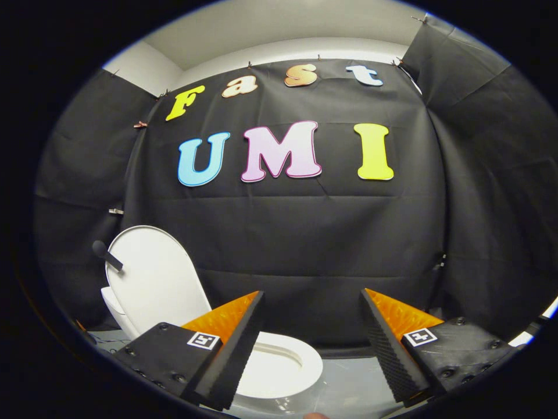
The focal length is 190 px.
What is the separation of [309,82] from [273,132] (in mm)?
454

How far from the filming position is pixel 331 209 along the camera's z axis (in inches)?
28.62

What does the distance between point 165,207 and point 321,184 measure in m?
0.832

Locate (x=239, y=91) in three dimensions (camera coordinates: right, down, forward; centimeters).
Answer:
(-28.8, -84.7, 96.2)

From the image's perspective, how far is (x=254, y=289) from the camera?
75.0 centimetres

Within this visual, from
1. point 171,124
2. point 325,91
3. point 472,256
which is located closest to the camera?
point 472,256

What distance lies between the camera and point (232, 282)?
0.779 metres

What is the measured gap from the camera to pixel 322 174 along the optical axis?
756 millimetres

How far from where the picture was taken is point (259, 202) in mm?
799

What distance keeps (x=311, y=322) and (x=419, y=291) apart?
0.507m

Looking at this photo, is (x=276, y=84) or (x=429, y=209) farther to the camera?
(x=276, y=84)

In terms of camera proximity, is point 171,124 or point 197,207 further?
point 171,124

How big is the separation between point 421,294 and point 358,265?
0.357 meters

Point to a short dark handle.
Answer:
[107, 255]

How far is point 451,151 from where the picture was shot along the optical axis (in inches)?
22.07

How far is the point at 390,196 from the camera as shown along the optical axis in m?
0.680

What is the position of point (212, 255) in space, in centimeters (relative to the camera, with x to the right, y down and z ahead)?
(-31.3, 23.3, 81.9)

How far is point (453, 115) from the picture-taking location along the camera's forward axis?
468mm
